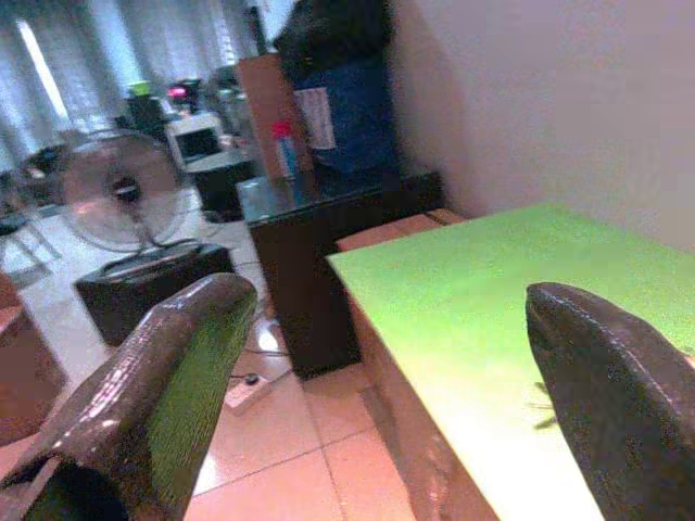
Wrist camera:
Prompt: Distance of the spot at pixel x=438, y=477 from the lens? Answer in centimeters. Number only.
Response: 51.6

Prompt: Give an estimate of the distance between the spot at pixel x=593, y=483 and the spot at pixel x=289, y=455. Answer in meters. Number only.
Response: 1.070

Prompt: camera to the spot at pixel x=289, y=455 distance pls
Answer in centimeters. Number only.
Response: 104.1

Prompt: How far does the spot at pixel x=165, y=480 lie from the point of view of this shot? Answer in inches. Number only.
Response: 2.6

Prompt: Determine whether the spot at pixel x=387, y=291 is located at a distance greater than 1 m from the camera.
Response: No.

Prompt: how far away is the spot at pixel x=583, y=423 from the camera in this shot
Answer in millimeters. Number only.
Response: 77

